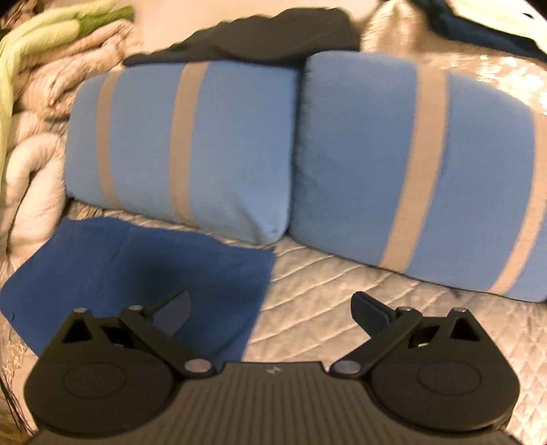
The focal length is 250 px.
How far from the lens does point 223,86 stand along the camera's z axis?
34.4cm

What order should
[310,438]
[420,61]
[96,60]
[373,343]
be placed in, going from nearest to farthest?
[310,438] < [373,343] < [420,61] < [96,60]

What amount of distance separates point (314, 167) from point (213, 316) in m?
0.244

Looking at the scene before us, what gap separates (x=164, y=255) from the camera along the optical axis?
372 mm

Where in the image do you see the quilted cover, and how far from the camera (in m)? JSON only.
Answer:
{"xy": [342, 288], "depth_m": 0.394}

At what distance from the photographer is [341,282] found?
400 mm

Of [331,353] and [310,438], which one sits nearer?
[310,438]

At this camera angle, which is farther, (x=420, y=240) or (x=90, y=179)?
(x=90, y=179)

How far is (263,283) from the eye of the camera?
0.353 metres

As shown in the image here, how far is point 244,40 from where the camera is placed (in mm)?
335

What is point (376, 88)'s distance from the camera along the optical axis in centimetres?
27.8

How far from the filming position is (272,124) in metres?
0.358

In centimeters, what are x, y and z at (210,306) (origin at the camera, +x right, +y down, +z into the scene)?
(-8.3, 9.7, 32.2)

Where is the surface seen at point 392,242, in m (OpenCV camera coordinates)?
(0.176, 0.013, 0.348)

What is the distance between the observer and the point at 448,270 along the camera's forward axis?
1.081ft

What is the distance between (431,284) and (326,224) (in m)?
0.214

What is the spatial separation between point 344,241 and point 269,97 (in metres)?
0.246

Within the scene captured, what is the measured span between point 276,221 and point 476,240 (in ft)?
1.046
